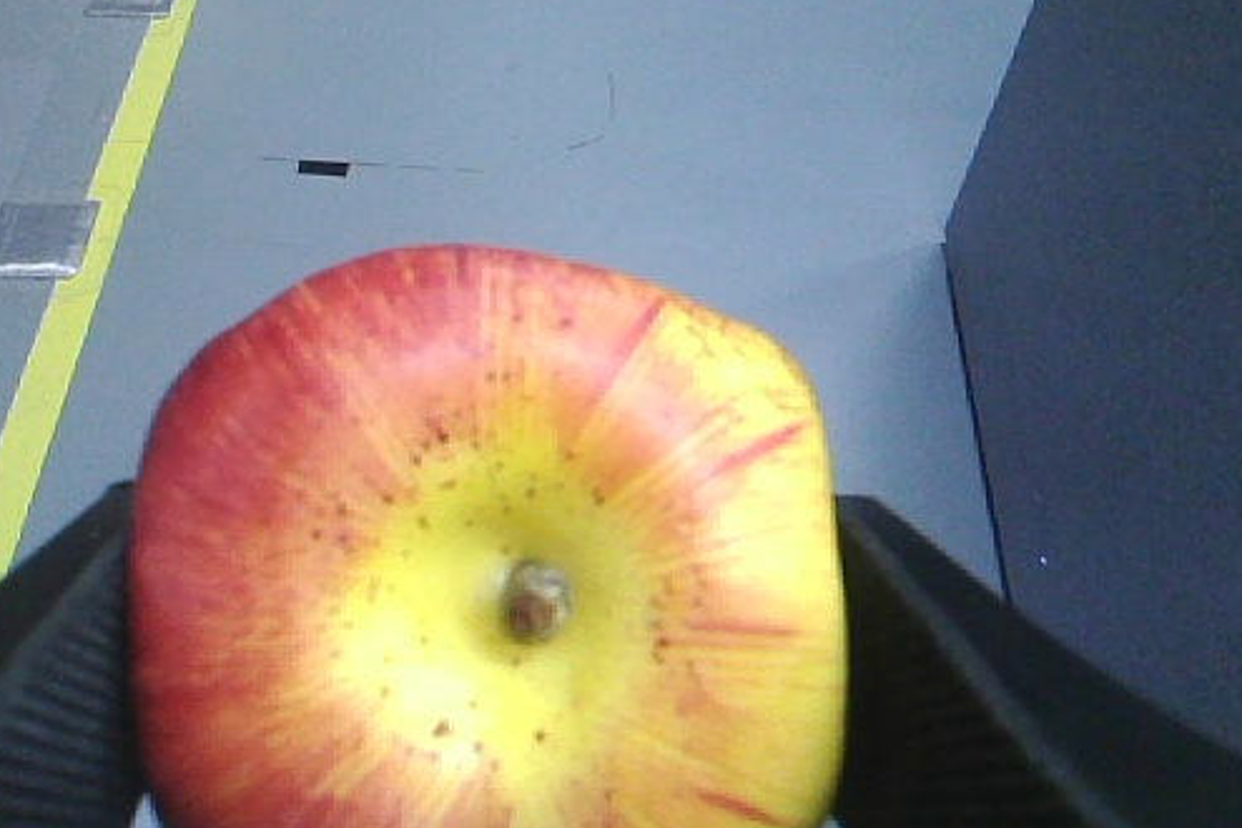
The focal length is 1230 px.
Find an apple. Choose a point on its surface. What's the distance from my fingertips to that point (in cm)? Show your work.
Where the fingertips would meet: pixel (501, 579), depth ≈ 12.0 cm
Apple: pixel (490, 598), depth ≈ 11.1 cm
Forward = object depth - fingertip depth = 11.1 - 12.0 = -0.9 cm
Right of the fingertips ≈ -0.1 cm
Down from the fingertips ≈ -0.1 cm
Distance = √(forward² + right² + down²) = √((-0.9)² + (-0.1)² + (-0.1)²) = 0.9 cm
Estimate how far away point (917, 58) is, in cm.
156.3
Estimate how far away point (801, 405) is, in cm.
11.9
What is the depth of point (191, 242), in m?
1.442
